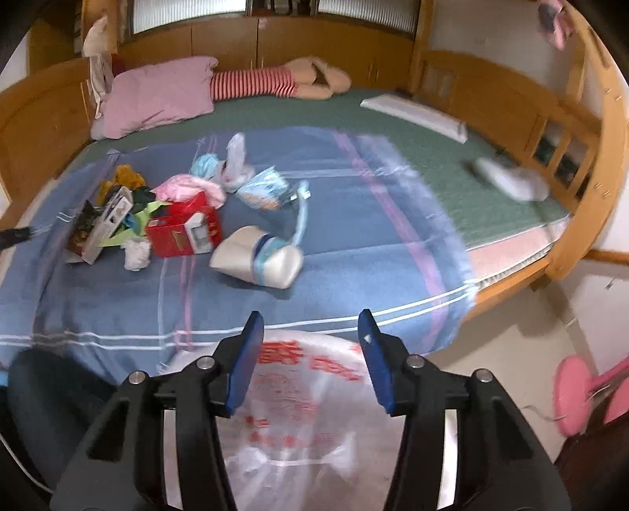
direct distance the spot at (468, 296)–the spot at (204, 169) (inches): 19.8
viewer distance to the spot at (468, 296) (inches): 12.7
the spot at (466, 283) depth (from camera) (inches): 12.9
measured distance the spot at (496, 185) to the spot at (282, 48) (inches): 52.7
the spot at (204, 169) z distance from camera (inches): 15.5
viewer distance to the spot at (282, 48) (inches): 40.5
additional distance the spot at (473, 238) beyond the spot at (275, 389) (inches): 5.7
